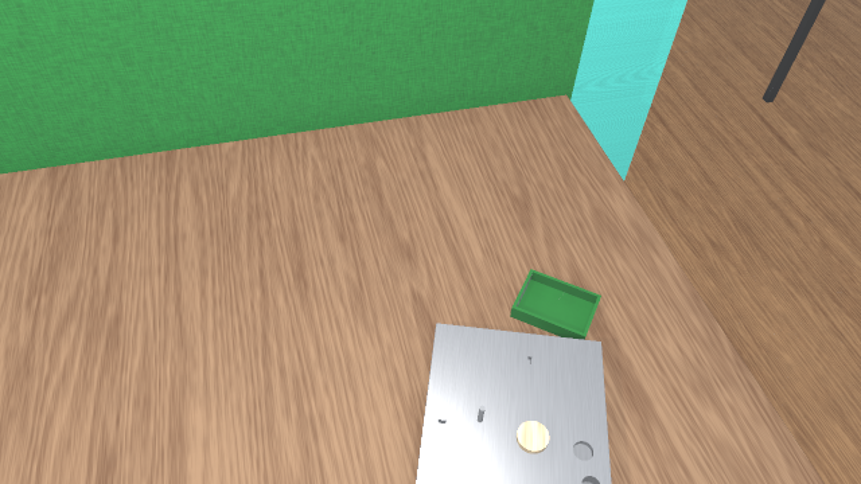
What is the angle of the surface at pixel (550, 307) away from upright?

90 deg

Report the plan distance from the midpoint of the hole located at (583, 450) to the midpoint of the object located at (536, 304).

0.226 metres

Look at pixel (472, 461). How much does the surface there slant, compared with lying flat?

0 deg

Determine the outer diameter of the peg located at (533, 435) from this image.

0.038 metres

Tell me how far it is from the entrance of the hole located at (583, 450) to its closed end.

0.007 metres

